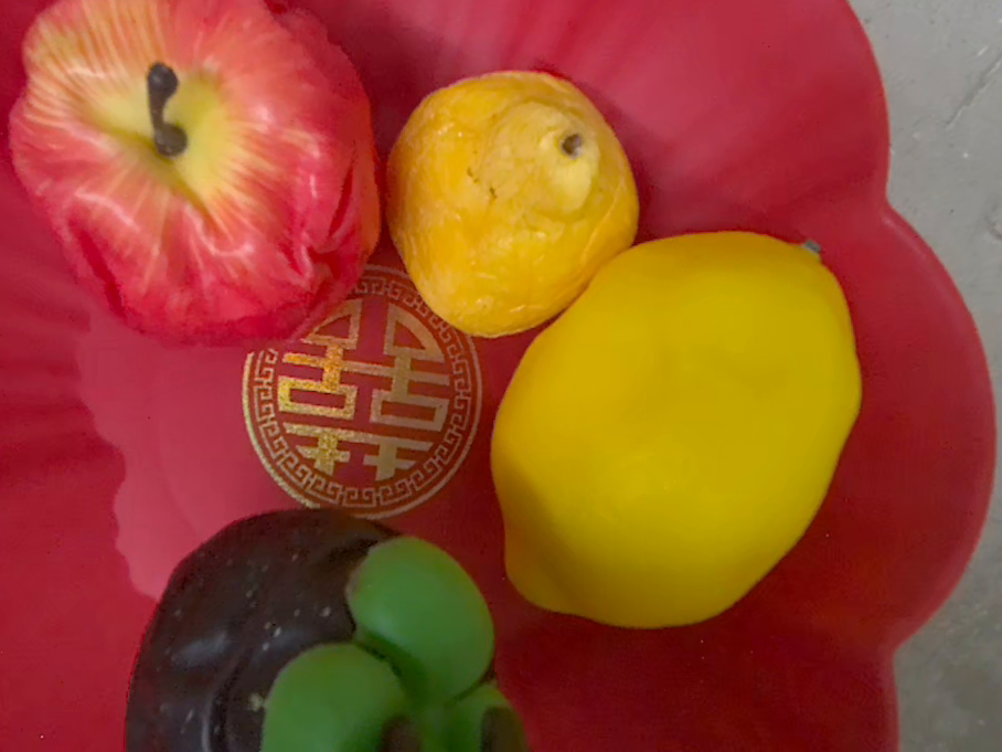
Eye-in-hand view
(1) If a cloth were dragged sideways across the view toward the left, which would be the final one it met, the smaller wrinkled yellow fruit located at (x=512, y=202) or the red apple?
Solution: The red apple.
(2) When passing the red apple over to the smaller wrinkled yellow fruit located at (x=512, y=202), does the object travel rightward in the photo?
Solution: Yes.
